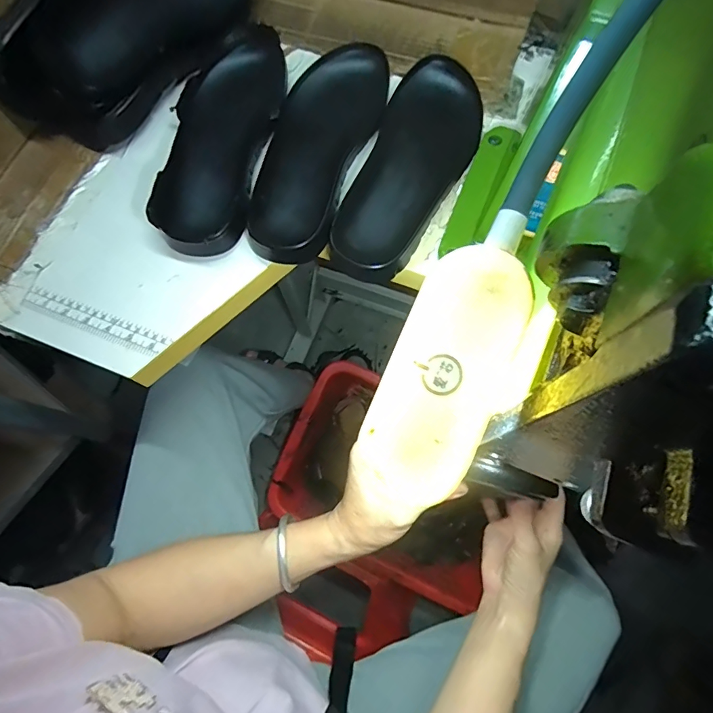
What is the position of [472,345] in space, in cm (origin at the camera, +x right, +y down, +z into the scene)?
(3.4, -0.3, 12.9)

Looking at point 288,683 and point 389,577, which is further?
point 389,577

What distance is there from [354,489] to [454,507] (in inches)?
26.49

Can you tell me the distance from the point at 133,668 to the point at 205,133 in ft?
1.599

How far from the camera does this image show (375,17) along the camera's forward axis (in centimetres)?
55.1

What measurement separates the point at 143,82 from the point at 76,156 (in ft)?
0.364

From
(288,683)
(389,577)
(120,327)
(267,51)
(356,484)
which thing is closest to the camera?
(356,484)

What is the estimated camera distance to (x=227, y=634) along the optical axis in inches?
16.35

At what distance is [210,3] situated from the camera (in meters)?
0.510

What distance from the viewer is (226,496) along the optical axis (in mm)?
564

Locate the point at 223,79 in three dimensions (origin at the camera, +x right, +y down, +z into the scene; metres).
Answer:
(-0.152, -0.317, 0.505)

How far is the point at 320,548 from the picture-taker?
348 mm

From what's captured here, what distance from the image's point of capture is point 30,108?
474mm

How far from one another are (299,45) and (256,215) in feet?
0.822

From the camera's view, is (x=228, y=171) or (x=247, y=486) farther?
(x=247, y=486)

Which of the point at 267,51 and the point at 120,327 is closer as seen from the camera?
the point at 120,327

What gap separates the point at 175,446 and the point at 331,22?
1.845ft

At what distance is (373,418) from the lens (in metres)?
0.136

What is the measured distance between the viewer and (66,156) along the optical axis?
0.491 m

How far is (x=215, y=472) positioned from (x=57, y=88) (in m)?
0.455

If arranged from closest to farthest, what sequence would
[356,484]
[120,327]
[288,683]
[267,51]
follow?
1. [356,484]
2. [288,683]
3. [120,327]
4. [267,51]

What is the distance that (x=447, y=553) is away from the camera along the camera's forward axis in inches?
36.10

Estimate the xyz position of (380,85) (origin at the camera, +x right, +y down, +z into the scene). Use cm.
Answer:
(2.7, -30.6, 49.7)
